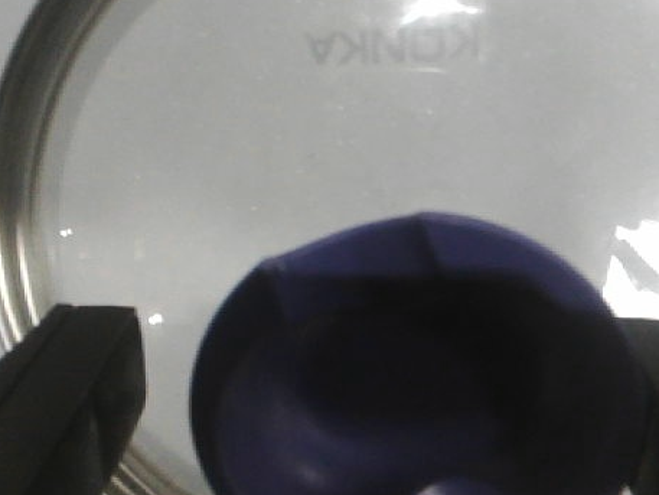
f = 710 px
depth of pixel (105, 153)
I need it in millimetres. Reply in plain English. Relative to the camera, pixel (105, 153) sits at a depth of 155 millimetres.
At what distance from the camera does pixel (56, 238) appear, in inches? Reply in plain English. The estimated depth of pixel (56, 238) from the camera is 6.4 inches.
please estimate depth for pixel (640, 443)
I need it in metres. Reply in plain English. Pixel (640, 443) sits 0.094 metres from the camera.
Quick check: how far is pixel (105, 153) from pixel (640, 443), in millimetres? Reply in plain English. As the crow flies, pixel (105, 153) to pixel (640, 443) is 118 millimetres.
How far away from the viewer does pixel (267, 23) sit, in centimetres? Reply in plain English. The distance between the lens and pixel (267, 23) is 14.1 centimetres.
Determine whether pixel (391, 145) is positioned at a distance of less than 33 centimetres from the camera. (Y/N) Y
